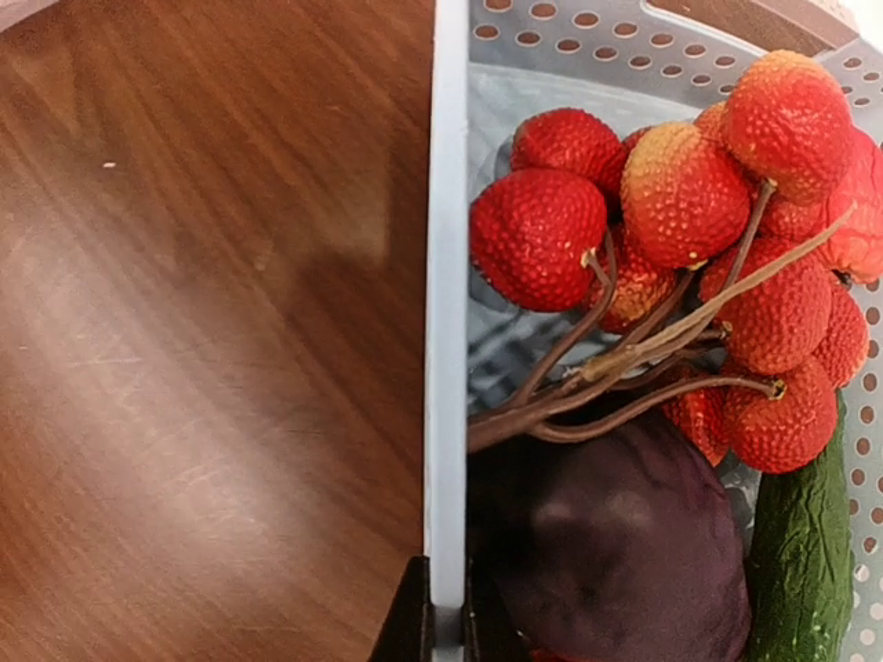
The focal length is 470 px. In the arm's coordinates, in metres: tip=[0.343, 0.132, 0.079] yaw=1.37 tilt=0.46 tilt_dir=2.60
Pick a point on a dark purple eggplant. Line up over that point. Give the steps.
Dark purple eggplant: pixel (574, 555)
Spot straight below the gripper: (456, 578)
Offset right in the image ≈ 0.029 m
Offset up in the image ≈ 0.000 m
Image right, in the arm's axes = (cos(yaw), sin(yaw)) = (cos(1.37), sin(1.37)) = (0.199, 0.980)
Image up, in the arm's axes = (-sin(yaw), cos(yaw)) = (-0.980, 0.199)
Move = offset right · image right + offset up · image up = 0.029 · (0.199, 0.980) + 0.000 · (-0.980, 0.199) = (0.006, 0.028) m
New position = tip + move = (0.343, 0.132) + (0.006, 0.028) = (0.349, 0.160) m
Distance to move = √(0.006² + 0.028²) = 0.029 m
Lined up before moving (within 0.02 m)? 0.029 ≥ 0.02, so no
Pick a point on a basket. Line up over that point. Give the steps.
Basket: pixel (627, 61)
Spot straight below the gripper: (456, 578)
Offset right in the image ≈ 0.072 m
Offset up in the image ≈ 0.150 m
Image right, in the arm's axes = (cos(yaw), sin(yaw)) = (cos(1.37), sin(1.37)) = (0.199, 0.980)
Image up, in the arm's axes = (-sin(yaw), cos(yaw)) = (-0.980, 0.199)
Move = offset right · image right + offset up · image up = 0.072 · (0.199, 0.980) + 0.150 · (-0.980, 0.199) = (-0.133, 0.100) m
New position = tip + move = (0.343, 0.132) + (-0.133, 0.100) = (0.210, 0.232) m
Distance to move = √((-0.133)² + 0.100²) = 0.166 m
Lined up before moving (within 0.02 m)? 0.166 ≥ 0.02, so no
